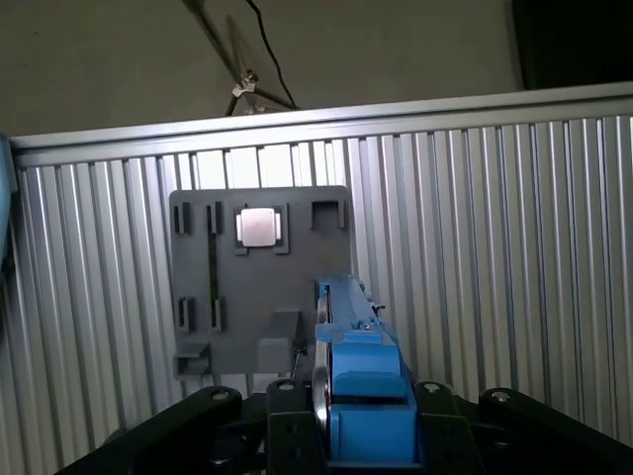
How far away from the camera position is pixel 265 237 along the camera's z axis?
1.428ft

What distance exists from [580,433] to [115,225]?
47.2 centimetres

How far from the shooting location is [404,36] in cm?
116.7

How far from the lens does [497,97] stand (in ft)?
1.488

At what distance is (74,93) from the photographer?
119.3cm

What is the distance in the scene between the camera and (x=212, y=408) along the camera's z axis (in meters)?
0.106

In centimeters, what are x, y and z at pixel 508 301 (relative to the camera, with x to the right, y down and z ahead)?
(22.8, 6.9, 46.0)

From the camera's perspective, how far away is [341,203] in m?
0.433

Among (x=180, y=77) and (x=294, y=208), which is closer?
(x=294, y=208)

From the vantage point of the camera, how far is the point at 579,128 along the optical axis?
17.92 inches

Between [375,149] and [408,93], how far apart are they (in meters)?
0.827

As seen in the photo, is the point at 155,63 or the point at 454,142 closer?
the point at 454,142

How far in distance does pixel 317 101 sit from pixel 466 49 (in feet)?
1.561

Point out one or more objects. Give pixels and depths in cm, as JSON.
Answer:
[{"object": "disk", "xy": [358, 387], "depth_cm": 11.2}]

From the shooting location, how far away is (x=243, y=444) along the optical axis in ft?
0.358

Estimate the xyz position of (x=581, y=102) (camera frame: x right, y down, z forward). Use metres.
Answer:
(0.313, -0.166, 0.456)

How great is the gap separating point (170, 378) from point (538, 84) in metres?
1.188

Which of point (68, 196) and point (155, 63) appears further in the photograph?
point (155, 63)
